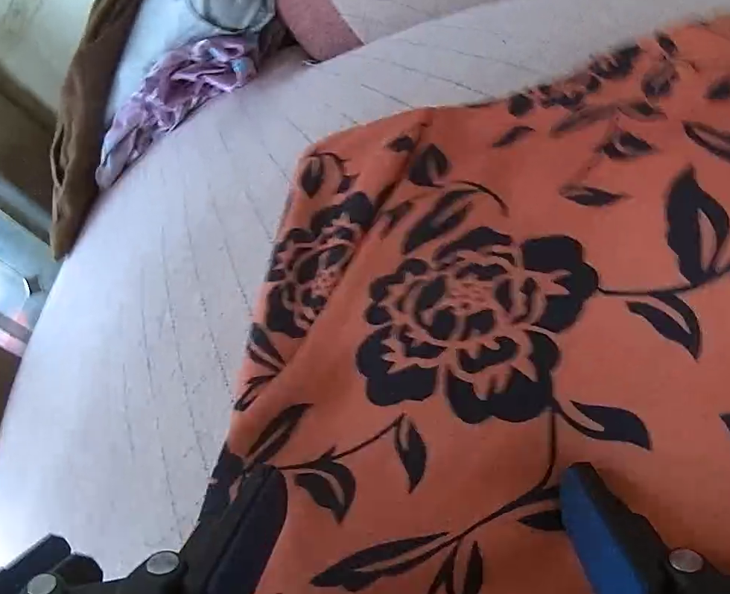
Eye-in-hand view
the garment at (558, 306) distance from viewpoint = 12.4 centimetres
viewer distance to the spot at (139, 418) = 29.7 centimetres
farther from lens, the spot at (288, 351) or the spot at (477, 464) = The spot at (288, 351)
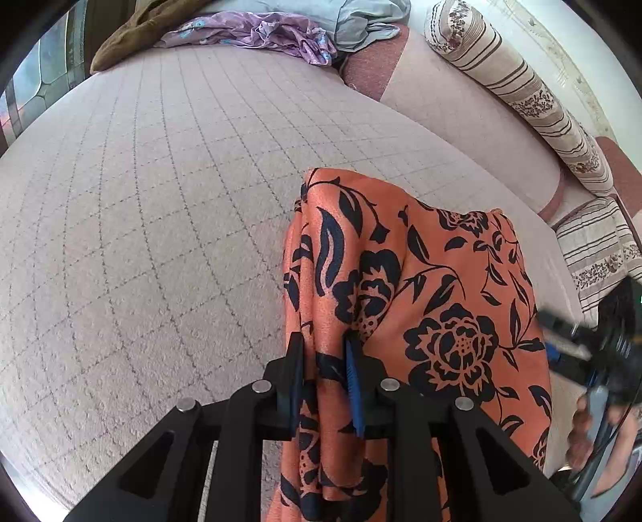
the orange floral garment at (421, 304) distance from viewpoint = 15.3 centimetres
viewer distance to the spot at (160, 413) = 11.4 centimetres
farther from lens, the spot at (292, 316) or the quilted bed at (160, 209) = The quilted bed at (160, 209)
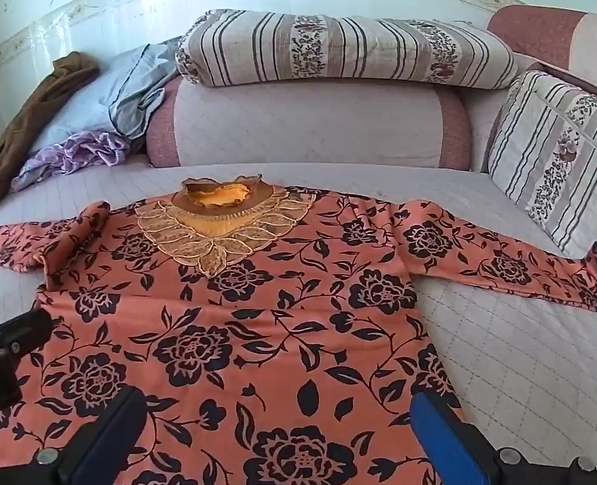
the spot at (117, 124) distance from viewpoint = 61.8 centimetres
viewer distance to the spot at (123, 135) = 63.8 centimetres
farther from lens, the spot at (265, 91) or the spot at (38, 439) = The spot at (265, 91)
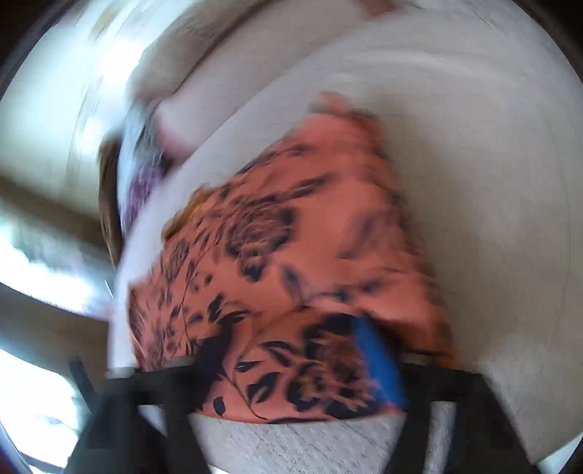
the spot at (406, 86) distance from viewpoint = 17.4 centimetres
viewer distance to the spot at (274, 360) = 12.5 centimetres
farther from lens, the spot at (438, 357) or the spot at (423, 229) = The spot at (423, 229)
